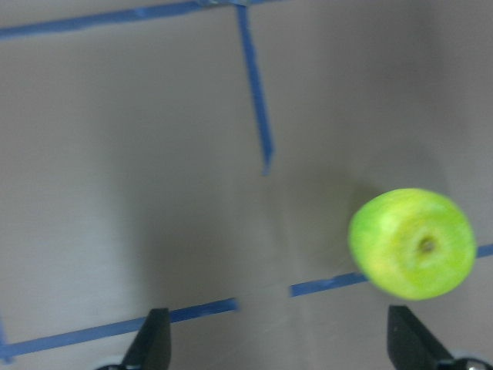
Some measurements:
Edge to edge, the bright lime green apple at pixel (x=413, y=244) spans 82 mm.
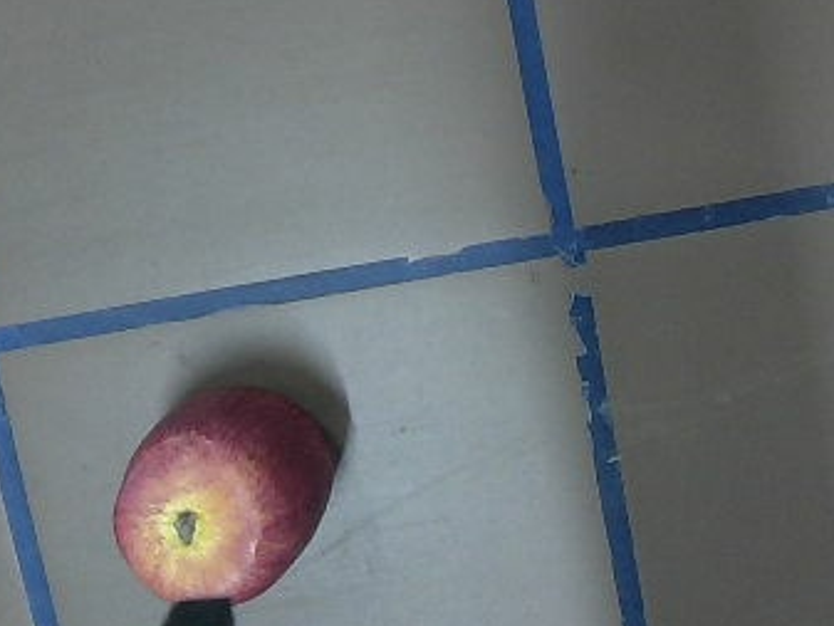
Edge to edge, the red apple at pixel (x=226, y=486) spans 82 mm.
